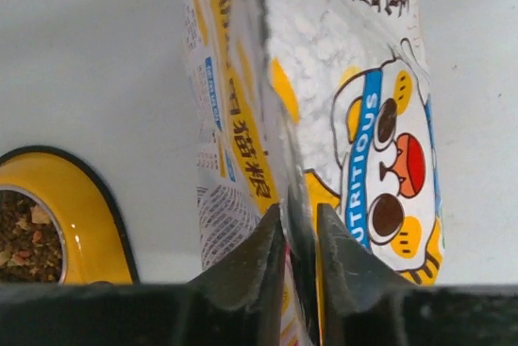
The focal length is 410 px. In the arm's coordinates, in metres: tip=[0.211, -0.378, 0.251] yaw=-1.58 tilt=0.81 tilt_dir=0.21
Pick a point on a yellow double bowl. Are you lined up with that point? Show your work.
Yellow double bowl: at (42, 174)
Spot straight below the gripper: (363, 156)
Offset right in the picture ≈ -0.339 m
Offset up in the picture ≈ -0.021 m
Picture right, in the arm's axes = (cos(yaw), sin(yaw)) = (cos(-1.58), sin(-1.58)) = (-0.009, -1.000)
Picture up, in the arm's axes = (-sin(yaw), cos(yaw)) = (1.000, -0.009)
Move = offset right * picture right + offset up * picture up = -0.339 * (-0.009, -1.000) + (-0.021) * (1.000, -0.009) = (-0.018, 0.339) m
Goal = tip + move = (0.211, -0.378) + (-0.018, 0.339) = (0.193, -0.039) m
Length of the move = sqrt((-0.018)^2 + 0.339^2) = 0.339 m
Lined up (within 0.02 m)? 0.339 >= 0.02, so no
